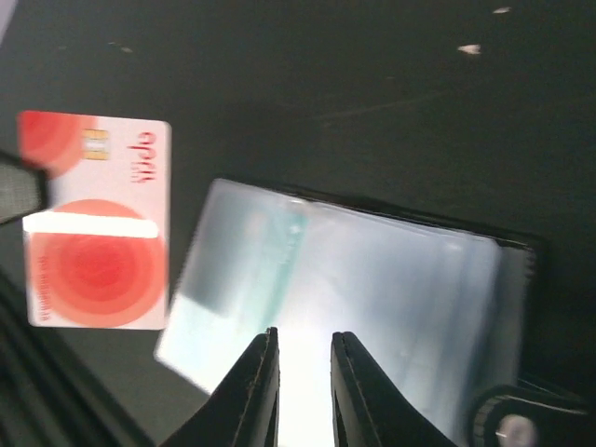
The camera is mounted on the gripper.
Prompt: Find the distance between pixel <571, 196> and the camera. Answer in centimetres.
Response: about 11.6 cm

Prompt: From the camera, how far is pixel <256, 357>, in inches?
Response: about 2.9 in

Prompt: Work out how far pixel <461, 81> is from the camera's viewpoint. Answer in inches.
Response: about 5.6 in

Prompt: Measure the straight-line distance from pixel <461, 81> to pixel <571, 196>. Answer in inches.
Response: about 2.3 in

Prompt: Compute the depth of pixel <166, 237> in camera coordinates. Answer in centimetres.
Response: about 14.5 cm

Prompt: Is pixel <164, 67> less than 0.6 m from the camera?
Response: yes

